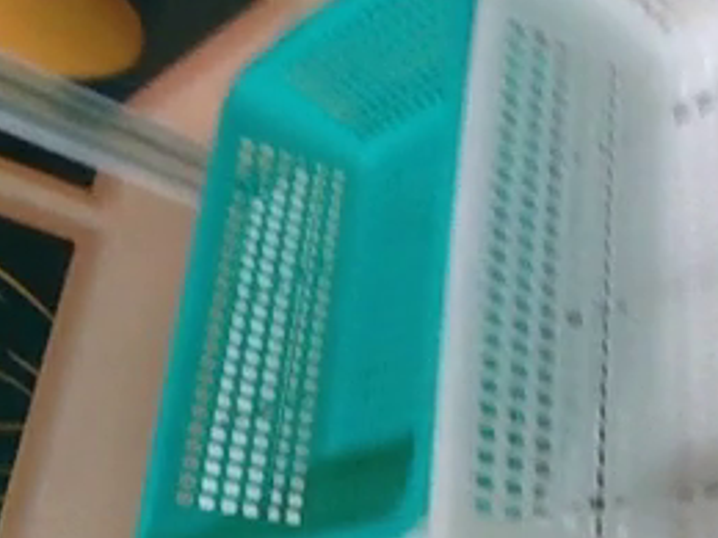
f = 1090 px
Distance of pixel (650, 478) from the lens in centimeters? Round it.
about 48 centimetres
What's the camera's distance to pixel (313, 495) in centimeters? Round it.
about 69 centimetres
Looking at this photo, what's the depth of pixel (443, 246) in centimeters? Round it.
about 50 centimetres
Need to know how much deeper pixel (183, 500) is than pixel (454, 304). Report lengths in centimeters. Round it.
about 18 centimetres
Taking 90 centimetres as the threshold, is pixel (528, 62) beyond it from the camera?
no
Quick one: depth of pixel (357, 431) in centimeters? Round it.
about 69 centimetres
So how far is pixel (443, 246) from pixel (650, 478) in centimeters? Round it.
about 14 centimetres
